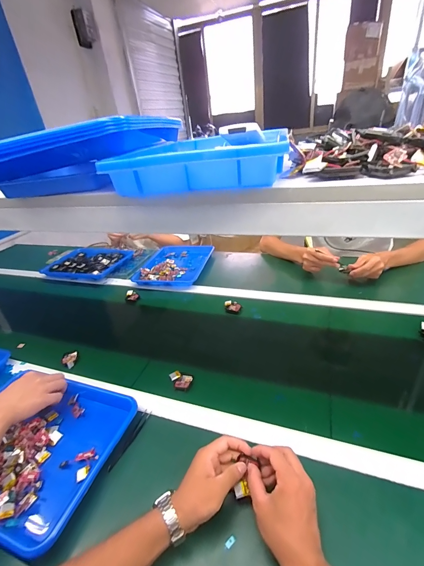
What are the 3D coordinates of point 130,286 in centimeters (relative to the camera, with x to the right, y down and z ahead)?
(-28.8, 1.3, 100.0)

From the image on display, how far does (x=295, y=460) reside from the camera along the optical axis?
0.379 metres

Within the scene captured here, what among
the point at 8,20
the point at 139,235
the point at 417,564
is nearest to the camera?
the point at 417,564

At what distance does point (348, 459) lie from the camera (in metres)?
0.444

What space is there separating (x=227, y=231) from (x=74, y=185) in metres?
0.243

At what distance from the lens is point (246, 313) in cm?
80.5

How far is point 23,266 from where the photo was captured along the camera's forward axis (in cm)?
156.7

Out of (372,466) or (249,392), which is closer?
(372,466)

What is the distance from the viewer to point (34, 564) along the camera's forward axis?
36.3 cm

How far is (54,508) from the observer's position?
0.430 meters

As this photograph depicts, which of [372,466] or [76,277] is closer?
[372,466]

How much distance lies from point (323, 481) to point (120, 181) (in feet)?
1.670

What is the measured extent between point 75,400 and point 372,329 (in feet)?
2.304

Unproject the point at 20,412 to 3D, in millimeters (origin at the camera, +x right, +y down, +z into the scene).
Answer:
(-337, 227, 496)

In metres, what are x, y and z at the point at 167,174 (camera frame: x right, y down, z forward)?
(-0.051, -0.122, 0.319)

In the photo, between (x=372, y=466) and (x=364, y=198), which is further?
(x=372, y=466)

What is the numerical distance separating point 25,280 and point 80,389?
108.8cm

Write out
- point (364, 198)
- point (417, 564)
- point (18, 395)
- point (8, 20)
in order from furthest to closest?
point (8, 20) > point (18, 395) > point (417, 564) > point (364, 198)

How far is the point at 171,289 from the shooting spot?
92.2 centimetres

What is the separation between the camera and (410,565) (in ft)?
1.114

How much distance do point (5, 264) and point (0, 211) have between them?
4.197 ft

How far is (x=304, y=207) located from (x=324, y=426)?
39.6 cm

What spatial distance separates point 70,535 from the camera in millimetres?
403
